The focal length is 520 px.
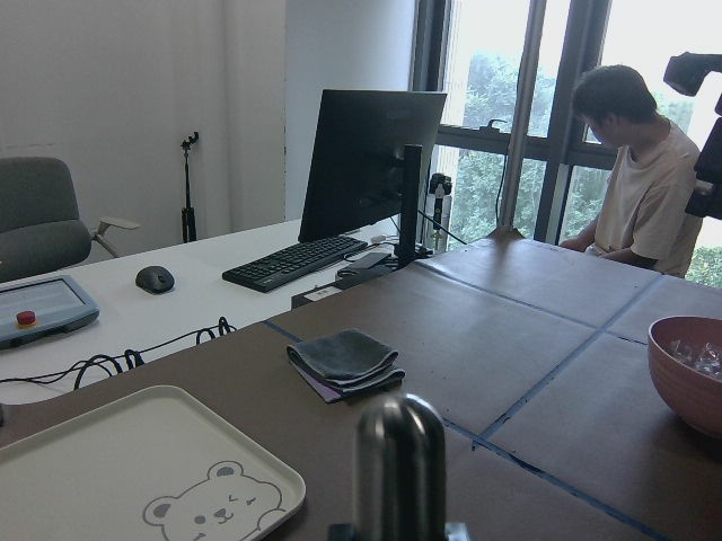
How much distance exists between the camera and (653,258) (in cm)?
173.7

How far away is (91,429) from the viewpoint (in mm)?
573

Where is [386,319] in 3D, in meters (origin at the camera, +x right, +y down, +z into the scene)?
(0.041, 0.077, 0.877)

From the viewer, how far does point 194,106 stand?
262.4 cm

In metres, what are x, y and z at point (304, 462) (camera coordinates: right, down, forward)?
(-0.060, 0.197, 0.546)

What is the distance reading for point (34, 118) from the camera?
7.343 ft

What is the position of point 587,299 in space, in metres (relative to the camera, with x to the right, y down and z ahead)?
(0.432, 0.049, 1.006)

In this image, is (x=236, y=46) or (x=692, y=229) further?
(x=236, y=46)

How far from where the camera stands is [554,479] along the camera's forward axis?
543 millimetres

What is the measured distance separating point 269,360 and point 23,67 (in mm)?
2140

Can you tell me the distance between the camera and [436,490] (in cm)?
11.4

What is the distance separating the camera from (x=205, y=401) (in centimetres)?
63.6

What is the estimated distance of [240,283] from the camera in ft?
4.082

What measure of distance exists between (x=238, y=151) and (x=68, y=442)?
7.203ft

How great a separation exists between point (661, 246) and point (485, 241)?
0.764 meters

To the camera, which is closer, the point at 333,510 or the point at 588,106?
the point at 333,510

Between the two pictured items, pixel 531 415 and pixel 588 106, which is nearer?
pixel 531 415

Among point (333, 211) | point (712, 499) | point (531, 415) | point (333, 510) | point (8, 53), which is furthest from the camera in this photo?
point (8, 53)

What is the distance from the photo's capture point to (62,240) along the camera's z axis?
6.533 feet

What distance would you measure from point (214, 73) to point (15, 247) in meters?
1.198

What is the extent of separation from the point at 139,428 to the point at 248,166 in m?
2.129

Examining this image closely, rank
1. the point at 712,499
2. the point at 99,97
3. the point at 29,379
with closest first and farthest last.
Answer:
the point at 712,499 < the point at 29,379 < the point at 99,97

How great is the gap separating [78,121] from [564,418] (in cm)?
245.9
